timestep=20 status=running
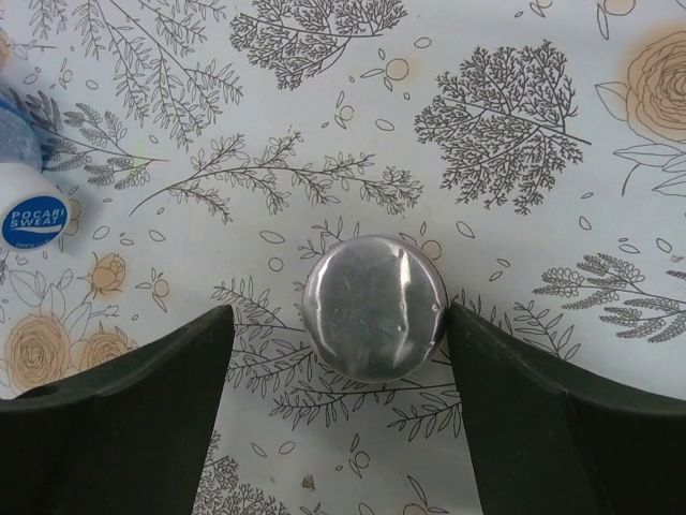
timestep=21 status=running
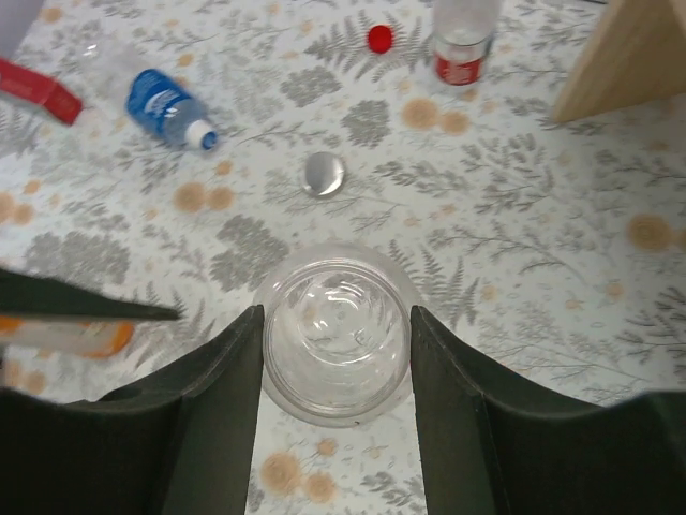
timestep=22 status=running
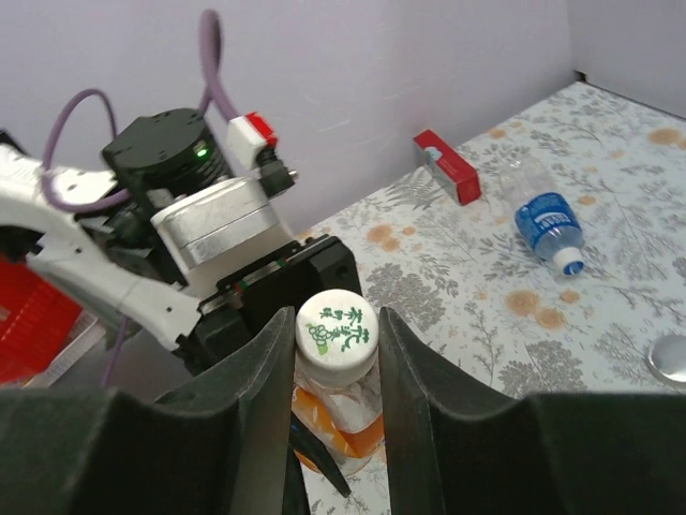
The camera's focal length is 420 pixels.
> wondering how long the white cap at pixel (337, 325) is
I'd say 1.2 in.
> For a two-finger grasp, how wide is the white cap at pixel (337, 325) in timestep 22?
It's about 0.8 in across.
